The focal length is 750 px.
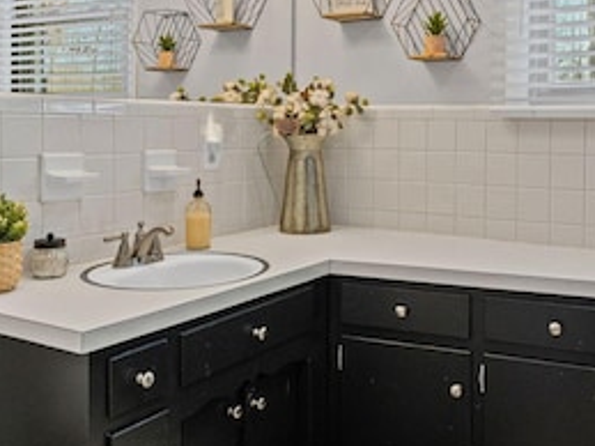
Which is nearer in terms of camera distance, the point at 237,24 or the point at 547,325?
the point at 547,325

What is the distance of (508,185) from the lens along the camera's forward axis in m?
2.47

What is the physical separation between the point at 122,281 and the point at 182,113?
62 cm

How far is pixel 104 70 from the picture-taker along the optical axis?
7.32 feet

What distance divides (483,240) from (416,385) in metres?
0.63

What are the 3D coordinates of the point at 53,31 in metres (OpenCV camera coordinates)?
(-0.66, -0.53, 2.10)

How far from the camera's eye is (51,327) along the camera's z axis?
158cm

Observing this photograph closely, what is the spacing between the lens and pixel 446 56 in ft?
8.38

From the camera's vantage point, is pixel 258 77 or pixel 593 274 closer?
pixel 593 274

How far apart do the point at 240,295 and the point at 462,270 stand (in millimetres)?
599

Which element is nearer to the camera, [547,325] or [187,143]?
[547,325]

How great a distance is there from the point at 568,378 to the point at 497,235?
0.71 metres

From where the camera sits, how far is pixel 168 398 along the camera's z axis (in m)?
1.77

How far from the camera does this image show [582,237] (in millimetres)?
2336

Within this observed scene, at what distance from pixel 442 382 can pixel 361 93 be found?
1219 mm

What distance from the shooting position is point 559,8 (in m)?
2.32

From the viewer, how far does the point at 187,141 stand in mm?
2469

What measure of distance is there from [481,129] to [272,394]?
1121 mm

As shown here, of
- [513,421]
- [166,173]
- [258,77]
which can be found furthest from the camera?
[258,77]

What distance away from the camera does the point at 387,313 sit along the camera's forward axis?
2144 mm

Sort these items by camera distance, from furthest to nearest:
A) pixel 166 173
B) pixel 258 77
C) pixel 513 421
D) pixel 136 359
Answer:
pixel 258 77
pixel 166 173
pixel 513 421
pixel 136 359

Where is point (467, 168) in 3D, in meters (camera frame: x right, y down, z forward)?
(0.60, -0.19, 2.55)

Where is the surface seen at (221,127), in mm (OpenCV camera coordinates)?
(-251, -332, 2592)
